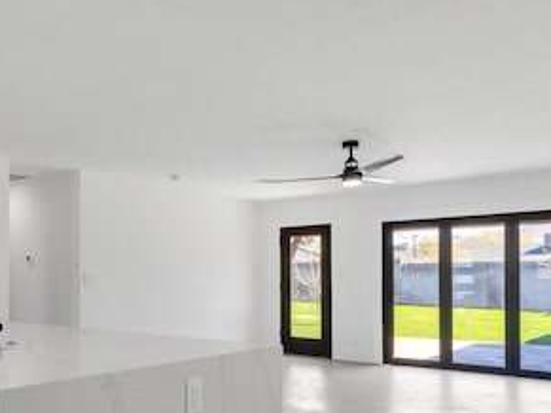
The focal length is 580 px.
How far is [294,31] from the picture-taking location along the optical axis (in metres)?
3.21

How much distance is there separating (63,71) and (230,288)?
19.0ft

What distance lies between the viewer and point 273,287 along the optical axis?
9.47 meters

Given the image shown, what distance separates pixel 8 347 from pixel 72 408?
0.90 meters

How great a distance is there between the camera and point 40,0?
2686mm

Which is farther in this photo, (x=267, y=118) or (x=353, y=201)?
(x=353, y=201)

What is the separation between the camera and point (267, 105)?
447 centimetres

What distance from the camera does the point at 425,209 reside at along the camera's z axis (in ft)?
27.2

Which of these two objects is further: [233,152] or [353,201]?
[353,201]

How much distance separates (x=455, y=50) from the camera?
361cm

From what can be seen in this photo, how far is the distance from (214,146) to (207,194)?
2.90 m

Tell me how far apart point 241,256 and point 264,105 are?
5.06 m

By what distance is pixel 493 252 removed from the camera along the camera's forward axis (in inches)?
311

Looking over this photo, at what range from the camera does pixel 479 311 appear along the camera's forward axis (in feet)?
25.9

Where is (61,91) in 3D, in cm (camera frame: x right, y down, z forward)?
(-149, -79, 394)

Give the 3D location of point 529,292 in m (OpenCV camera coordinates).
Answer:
(3.03, 1.09, 7.62)

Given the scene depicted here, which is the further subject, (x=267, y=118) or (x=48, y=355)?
(x=267, y=118)

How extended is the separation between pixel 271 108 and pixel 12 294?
4.79m

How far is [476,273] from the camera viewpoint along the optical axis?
7.96 meters

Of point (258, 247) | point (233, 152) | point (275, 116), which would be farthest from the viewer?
point (258, 247)

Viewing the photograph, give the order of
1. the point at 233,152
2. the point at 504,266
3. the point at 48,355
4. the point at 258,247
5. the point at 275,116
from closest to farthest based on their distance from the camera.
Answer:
1. the point at 48,355
2. the point at 275,116
3. the point at 233,152
4. the point at 504,266
5. the point at 258,247

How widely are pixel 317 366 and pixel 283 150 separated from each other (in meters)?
3.47

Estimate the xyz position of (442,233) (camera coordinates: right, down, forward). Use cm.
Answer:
(216, 41, 825)
